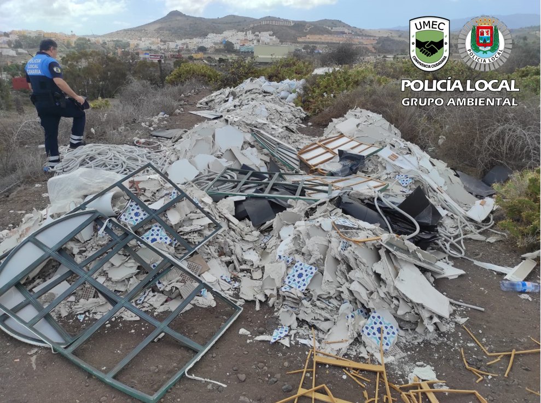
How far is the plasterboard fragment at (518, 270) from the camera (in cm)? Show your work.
Opposite edges: (504, 278), (536, 261)
True size ≈ 39.9 cm
Size in pixels = sqrt((536 - 504)^2 + (278 - 261)^2) = 36 px
Focal length ≈ 350 px
Distance from the camera = focal length * true size / size in pixels = 350 * 39.9 / 36 = 387.9 cm
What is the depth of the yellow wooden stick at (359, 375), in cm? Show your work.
Opposite edges: (349, 370), (370, 380)
True size ≈ 17.4 cm
Size in pixels = sqrt((370 - 349)^2 + (380 - 370)^2) = 23 px
Distance from the camera = focal length * true size / size in pixels = 350 * 17.4 / 23 = 264.8 cm
